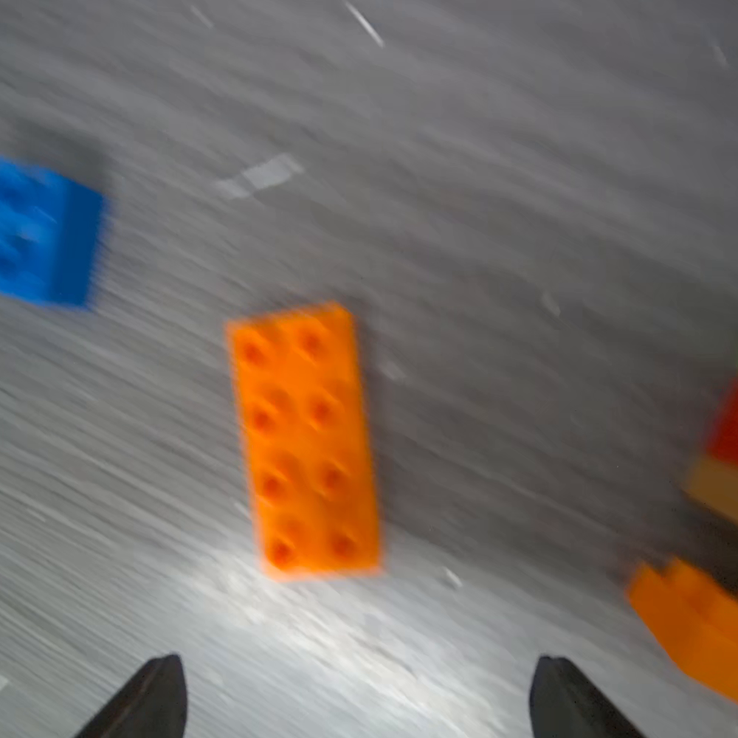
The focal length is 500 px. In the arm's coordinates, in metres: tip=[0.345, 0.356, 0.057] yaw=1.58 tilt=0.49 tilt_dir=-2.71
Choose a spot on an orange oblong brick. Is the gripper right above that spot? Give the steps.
Orange oblong brick: pixel (735, 645)
Going straight down, the gripper lands at: (406, 594)
Gap right in the picture ≈ 0.066 m
Gap up in the picture ≈ 0.007 m, ignoring height (the point only appears below the landing spot because of the viewpoint)
Picture right, in the arm's axes = (cos(yaw), sin(yaw)) = (cos(1.58), sin(1.58)) = (-0.009, 1.000)
Picture up, in the arm's axes = (-sin(yaw), cos(yaw)) = (-1.000, -0.009)
Move = gap right * picture right + gap up * picture up = 0.066 * (-0.009, 1.000) + 0.007 * (-1.000, -0.009) = (-0.008, 0.066) m
Goal = tip + move = (0.345, 0.356) + (-0.008, 0.066) = (0.337, 0.422) m
Length of the move = sqrt((-0.008)^2 + 0.066^2) = 0.066 m
Lined up (within 0.02 m)? 0.066 >= 0.02, so no
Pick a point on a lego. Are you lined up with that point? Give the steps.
Lego: pixel (292, 350)
Going straight down, the gripper lands at: (406, 594)
Gap right in the picture ≈ -0.027 m
Gap up in the picture ≈ 0.060 m
Picture right, in the arm's axes = (cos(yaw), sin(yaw)) = (cos(1.58), sin(1.58)) = (-0.009, 1.000)
Picture up, in the arm's axes = (-sin(yaw), cos(yaw)) = (-1.000, -0.009)
Move = gap right * picture right + gap up * picture up = -0.027 * (-0.009, 1.000) + 0.060 * (-1.000, -0.009) = (-0.060, -0.028) m
Goal = tip + move = (0.345, 0.356) + (-0.060, -0.028) = (0.285, 0.328) m
Length of the move = sqrt((-0.060)^2 + (-0.028)^2) = 0.066 m
Lined up (within 0.02 m)? 0.066 >= 0.02, so no
